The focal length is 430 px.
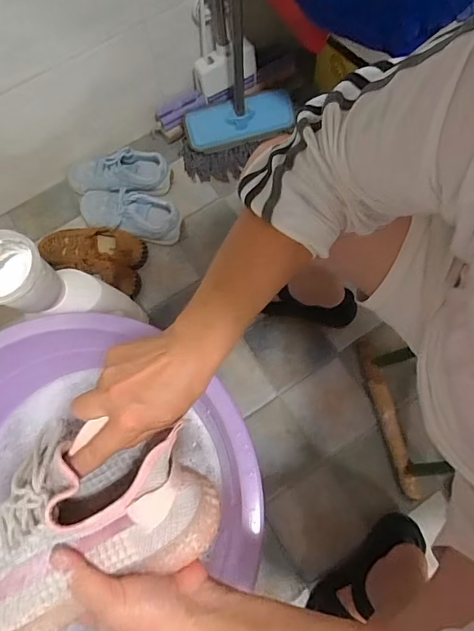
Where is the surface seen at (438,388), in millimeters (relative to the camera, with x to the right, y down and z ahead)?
(194, 70, 423)

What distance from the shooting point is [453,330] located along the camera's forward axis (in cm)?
38.6

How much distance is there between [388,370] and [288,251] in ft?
1.833

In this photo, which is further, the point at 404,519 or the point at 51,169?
the point at 51,169

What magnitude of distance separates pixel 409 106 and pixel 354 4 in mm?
412

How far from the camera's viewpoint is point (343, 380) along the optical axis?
84.9 centimetres

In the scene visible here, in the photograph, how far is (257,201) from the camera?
0.347m

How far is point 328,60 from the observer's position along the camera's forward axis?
859 mm

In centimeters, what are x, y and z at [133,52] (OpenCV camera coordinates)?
(-20.3, -51.8, 80.8)

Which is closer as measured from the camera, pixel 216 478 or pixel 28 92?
pixel 216 478

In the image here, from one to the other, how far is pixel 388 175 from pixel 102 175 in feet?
2.474

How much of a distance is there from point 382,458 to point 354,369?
16.8cm

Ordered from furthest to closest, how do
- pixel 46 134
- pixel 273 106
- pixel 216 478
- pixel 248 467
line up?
pixel 273 106 → pixel 46 134 → pixel 216 478 → pixel 248 467

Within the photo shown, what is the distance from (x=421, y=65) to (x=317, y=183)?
0.105 m

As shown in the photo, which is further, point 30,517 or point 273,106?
point 273,106

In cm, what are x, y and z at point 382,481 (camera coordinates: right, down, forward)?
(26.1, 29.7, 79.6)

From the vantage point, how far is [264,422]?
0.833 metres

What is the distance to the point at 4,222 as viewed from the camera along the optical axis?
95.3 cm

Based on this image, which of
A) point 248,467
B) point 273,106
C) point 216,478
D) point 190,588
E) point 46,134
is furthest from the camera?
point 273,106

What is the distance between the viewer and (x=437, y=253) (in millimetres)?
440

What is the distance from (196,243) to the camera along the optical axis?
3.008 feet

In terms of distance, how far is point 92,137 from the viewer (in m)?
0.913

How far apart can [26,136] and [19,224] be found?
0.201m
